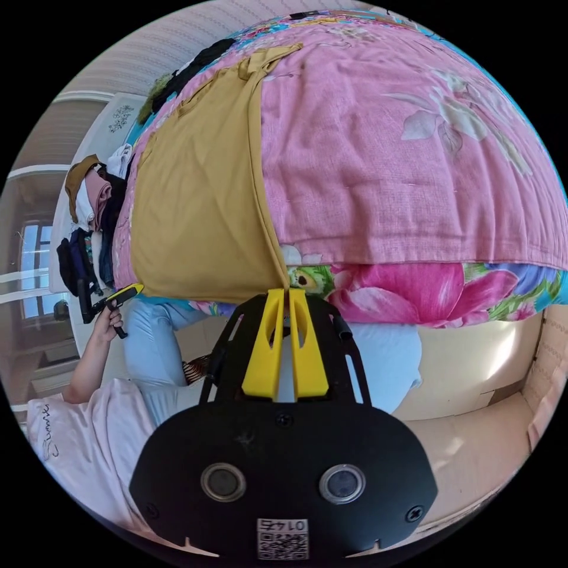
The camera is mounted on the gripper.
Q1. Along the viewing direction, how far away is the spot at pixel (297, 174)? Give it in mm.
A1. I'd estimate 140 mm.

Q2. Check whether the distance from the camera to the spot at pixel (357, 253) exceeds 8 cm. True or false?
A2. true

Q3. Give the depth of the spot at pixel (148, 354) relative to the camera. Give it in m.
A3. 0.380 m or so.

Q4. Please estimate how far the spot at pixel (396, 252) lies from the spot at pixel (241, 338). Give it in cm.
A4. Approximately 13.2 cm.

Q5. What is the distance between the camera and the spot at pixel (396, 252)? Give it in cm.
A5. It's 11.7 cm away.

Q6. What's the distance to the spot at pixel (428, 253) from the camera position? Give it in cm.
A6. Approximately 10.8 cm.

